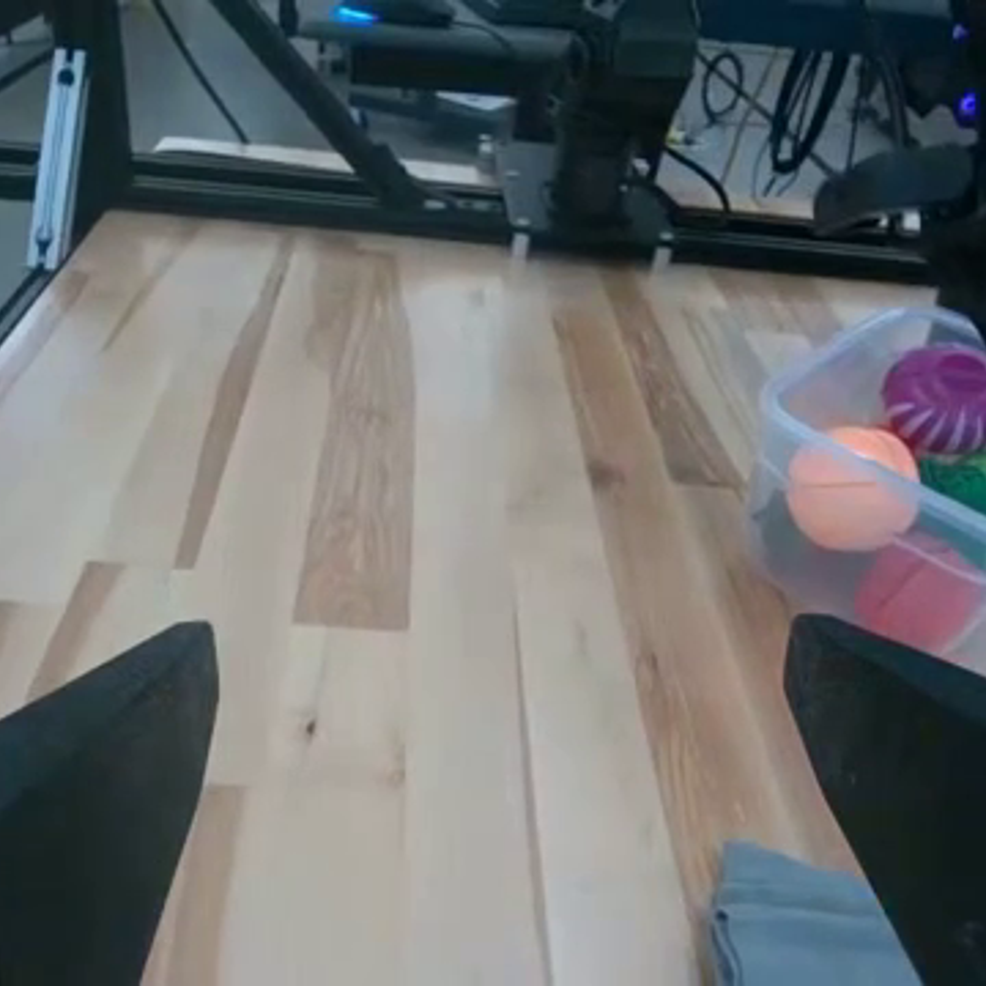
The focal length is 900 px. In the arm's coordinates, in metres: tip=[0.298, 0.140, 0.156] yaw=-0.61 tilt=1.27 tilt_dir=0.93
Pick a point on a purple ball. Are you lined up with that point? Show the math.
Purple ball: at (949, 393)
Where the gripper would land if it went straight down: below the image
Gap right in the image ≈ 0.243 m
Gap up in the image ≈ 0.274 m
Image right, in the arm's axes = (cos(yaw), sin(yaw)) = (cos(-0.61), sin(-0.61)) = (0.820, -0.573)
Image up, in the arm's axes = (-sin(yaw), cos(yaw)) = (0.573, 0.820)
Move = gap right · image right + gap up · image up = 0.243 · (0.820, -0.573) + 0.274 · (0.573, 0.820) = (0.356, 0.085) m
New position = tip + move = (0.298, 0.140) + (0.356, 0.085) = (0.654, 0.225) m
Distance to move = √(0.356² + 0.085²) = 0.366 m
Lined up (within 0.02 m)? 0.366 ≥ 0.02, so no
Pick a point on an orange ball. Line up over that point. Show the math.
Orange ball: at (850, 510)
Where the gripper would land if it went straight down: below the image
Gap right in the image ≈ 0.167 m
Gap up in the image ≈ 0.190 m
Image right, in the arm's axes = (cos(yaw), sin(yaw)) = (cos(-0.61), sin(-0.61)) = (0.820, -0.573)
Image up, in the arm's axes = (-sin(yaw), cos(yaw)) = (0.573, 0.820)
Move = gap right · image right + gap up · image up = 0.167 · (0.820, -0.573) + 0.190 · (0.573, 0.820) = (0.246, 0.060) m
New position = tip + move = (0.298, 0.140) + (0.246, 0.060) = (0.544, 0.200) m
Distance to move = √(0.246² + 0.060²) = 0.253 m
Lined up before moving (within 0.02 m)? 0.253 ≥ 0.02, so no
